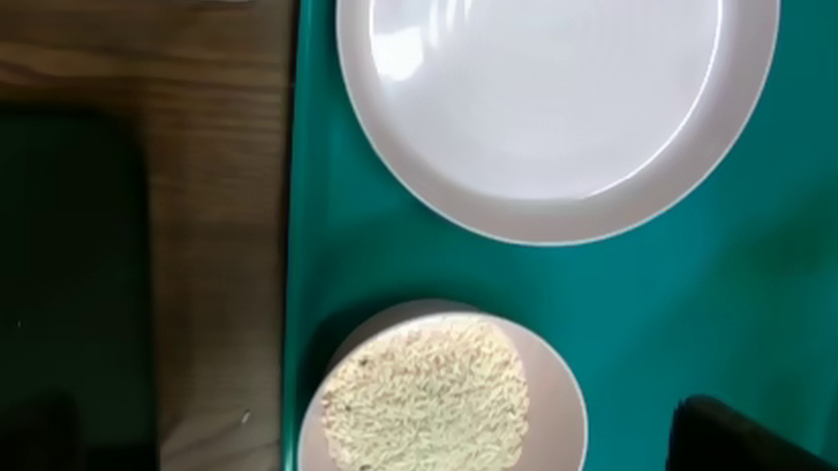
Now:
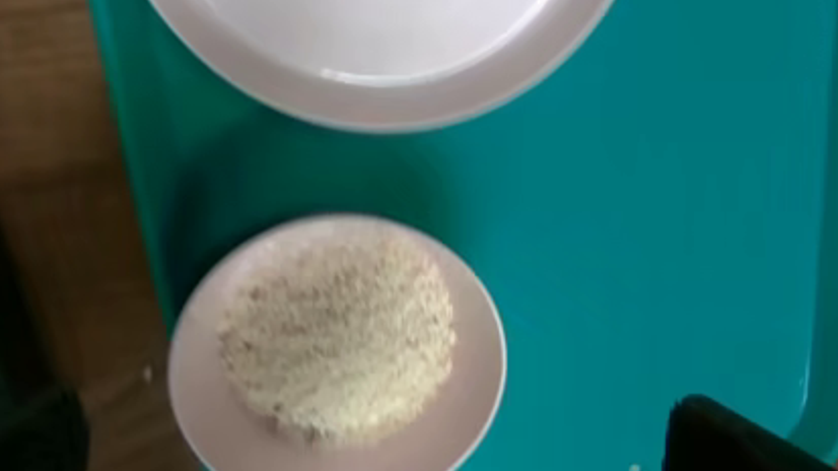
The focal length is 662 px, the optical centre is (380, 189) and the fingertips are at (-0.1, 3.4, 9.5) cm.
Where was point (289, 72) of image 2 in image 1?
[440, 177]
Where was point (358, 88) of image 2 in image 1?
[491, 201]
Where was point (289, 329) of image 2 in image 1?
[388, 399]
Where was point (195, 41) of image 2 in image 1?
[376, 139]
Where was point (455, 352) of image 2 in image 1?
[525, 442]
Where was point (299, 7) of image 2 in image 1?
[457, 126]
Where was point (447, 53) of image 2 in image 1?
[565, 188]
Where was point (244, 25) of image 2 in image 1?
[412, 133]
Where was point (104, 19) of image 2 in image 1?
[303, 108]
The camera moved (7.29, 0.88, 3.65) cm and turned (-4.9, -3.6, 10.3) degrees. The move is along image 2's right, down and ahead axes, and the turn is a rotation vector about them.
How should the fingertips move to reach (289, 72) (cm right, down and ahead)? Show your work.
In image 1: (440, 177)
Lens distortion: small
With the camera's turn undone = (440, 177) rotated by (4.9, 3.6, -10.3) degrees = (474, 106)
Disparity in x = 474 - 289 = 185 px
Pixels from centre = 474 - 380 = 94 px
Depth = (focal length × move right - pixels from centre × move ahead) / disparity = (662 × 7.29 - 94 × 3.65) / 185 = (4825.98 - 343.1) / 185 = 4482.88 / 185 = 24.2 cm
Right of the camera = (x - centre x) × depth / focal length = (289 - 380) × 24.2 / 662 = -3.3 cm
Down from the camera = (y - centre y) × depth / focal length = (72 - 189) × 24.2 / 662 = -4.3 cm
Offset = (right, down, depth) - fingertips = (-3.3, -4.3, 24.2) - (-0.1, 3.4, 9.5) = (-3.2, -7.7, 14.7) cm
Would the fingertips close on that exact spot? no
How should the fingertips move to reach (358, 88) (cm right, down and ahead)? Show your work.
In image 1: (491, 201)
Lens distortion: small
With the camera's turn undone = (491, 201) rotated by (4.9, 3.6, -10.3) degrees = (530, 120)
Disparity in x = 530 - 358 = 172 px
Pixels from centre = 530 - 380 = 150 px
Depth = (focal length × move right - pixels from centre × move ahead) / disparity = (662 × 7.29 - 150 × 3.65) / 172 = (4825.98 - 547.5) / 172 = 4278.48 / 172 = 24.9 cm
Right of the camera = (x - centre x) × depth / focal length = (358 - 380) × 24.9 / 662 = -0.8 cm
Down from the camera = (y - centre y) × depth / focal length = (88 - 189) × 24.9 / 662 = -3.8 cm
Offset = (right, down, depth) - fingertips = (-0.8, -3.8, 24.9) - (-0.1, 3.4, 9.5) = (-0.7, -7.2, 15.4) cm
Would the fingertips close on that exact spot? no
